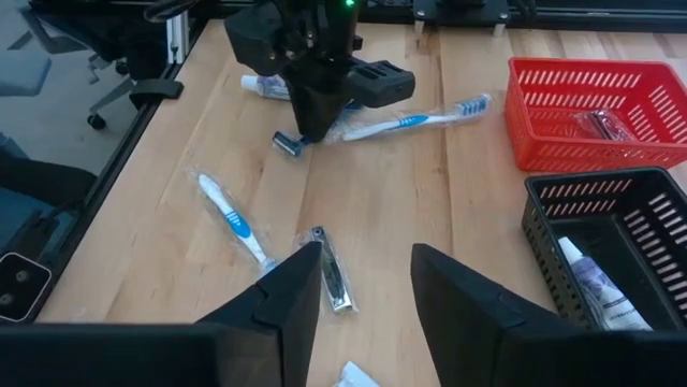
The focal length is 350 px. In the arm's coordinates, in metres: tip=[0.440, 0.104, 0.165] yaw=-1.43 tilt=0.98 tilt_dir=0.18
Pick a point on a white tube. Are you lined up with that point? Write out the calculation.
White tube: at (618, 317)
Spot straight below the gripper: (367, 361)
Offset right in the image ≈ 0.177 m
Offset up in the image ≈ 0.023 m
Image right, in the arm's axes = (cos(yaw), sin(yaw)) = (cos(-1.43), sin(-1.43)) = (0.140, -0.990)
Image up, in the arm's axes = (-sin(yaw), cos(yaw)) = (0.990, 0.140)
Move = offset right * image right + offset up * image up = 0.177 * (0.140, -0.990) + 0.023 * (0.990, 0.140) = (0.048, -0.172) m
New position = tip + move = (0.440, 0.104) + (0.048, -0.172) = (0.488, -0.068) m
Distance to move = sqrt(0.048^2 + (-0.172)^2) = 0.179 m
Lined up (within 0.02 m)? 0.179 >= 0.02, so no
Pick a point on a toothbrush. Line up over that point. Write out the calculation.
Toothbrush: at (239, 226)
Spot straight below the gripper: (367, 361)
Offset right in the image ≈ -0.108 m
Offset up in the image ≈ 0.106 m
Image right, in the arm's axes = (cos(yaw), sin(yaw)) = (cos(-1.43), sin(-1.43)) = (0.140, -0.990)
Image up, in the arm's axes = (-sin(yaw), cos(yaw)) = (0.990, 0.140)
Move = offset right * image right + offset up * image up = -0.108 * (0.140, -0.990) + 0.106 * (0.990, 0.140) = (0.090, 0.122) m
New position = tip + move = (0.440, 0.104) + (0.090, 0.122) = (0.530, 0.226) m
Distance to move = sqrt(0.090^2 + 0.122^2) = 0.152 m
Lined up already (within 0.02 m)? 0.152 >= 0.02, so no
